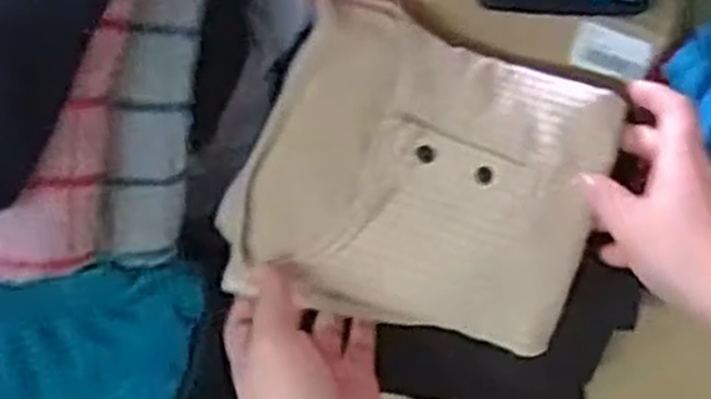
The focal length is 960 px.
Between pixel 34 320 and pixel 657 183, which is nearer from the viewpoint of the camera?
pixel 657 183

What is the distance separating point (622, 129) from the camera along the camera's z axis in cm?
56.9

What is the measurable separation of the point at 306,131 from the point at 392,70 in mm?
65

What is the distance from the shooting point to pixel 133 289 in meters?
0.595

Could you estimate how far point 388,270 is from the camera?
58.3 cm

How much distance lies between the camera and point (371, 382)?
1.822ft

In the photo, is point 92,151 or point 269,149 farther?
point 269,149

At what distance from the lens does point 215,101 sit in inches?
23.37

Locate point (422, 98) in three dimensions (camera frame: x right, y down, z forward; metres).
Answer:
(0.041, -0.062, 0.585)

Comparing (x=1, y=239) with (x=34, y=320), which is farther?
(x=34, y=320)

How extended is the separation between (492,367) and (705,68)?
0.241 meters

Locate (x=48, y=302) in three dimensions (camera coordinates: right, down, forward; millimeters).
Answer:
(-175, 59, 603)

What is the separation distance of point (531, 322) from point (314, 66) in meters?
0.199

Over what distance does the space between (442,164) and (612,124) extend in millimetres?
106

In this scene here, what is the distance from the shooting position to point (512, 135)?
571mm

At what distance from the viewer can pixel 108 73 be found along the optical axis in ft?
1.723

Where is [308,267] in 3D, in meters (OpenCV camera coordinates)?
(-0.026, 0.040, 0.589)

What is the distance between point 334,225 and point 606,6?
224mm

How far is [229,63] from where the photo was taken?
1.980ft

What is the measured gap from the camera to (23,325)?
60.4 cm
